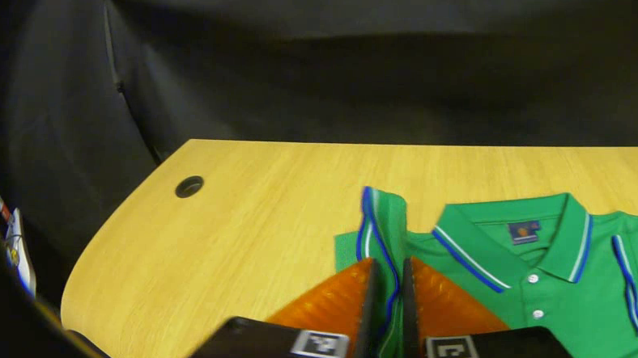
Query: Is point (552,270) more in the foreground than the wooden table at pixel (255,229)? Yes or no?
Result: Yes.
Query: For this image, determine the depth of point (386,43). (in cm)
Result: 27.2 centimeters.
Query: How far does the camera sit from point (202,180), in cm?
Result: 43.9 centimeters.
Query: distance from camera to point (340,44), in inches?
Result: 11.7 inches.
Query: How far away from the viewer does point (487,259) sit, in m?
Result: 0.193 meters.
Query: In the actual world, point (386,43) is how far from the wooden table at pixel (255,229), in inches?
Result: 12.4 inches.
